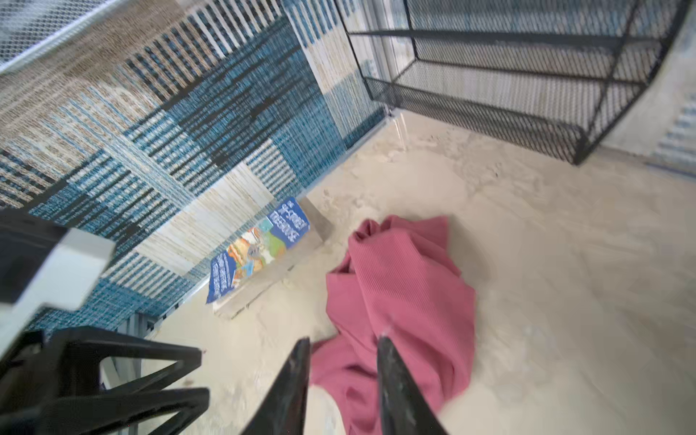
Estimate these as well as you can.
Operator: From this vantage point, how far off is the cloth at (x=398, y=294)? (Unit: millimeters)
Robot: Around 216 mm.
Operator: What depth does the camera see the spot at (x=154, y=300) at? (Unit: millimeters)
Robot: I'd say 524 mm.
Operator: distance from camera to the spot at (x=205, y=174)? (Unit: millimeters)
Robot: Approximately 463 mm.
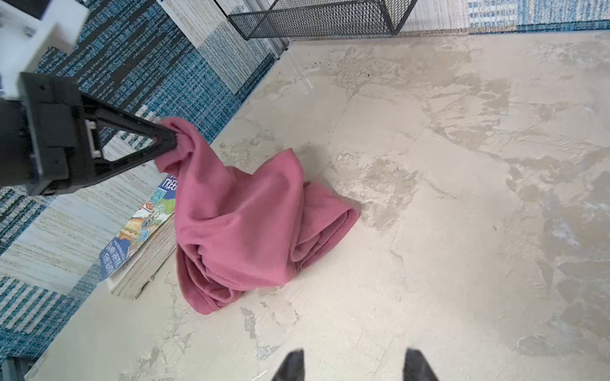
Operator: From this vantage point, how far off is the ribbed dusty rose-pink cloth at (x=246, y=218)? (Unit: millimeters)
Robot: Around 310 mm.
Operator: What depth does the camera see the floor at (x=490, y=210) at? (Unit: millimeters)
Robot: I'd say 269 mm.
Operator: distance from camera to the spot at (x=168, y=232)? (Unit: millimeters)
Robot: Approximately 486 mm.
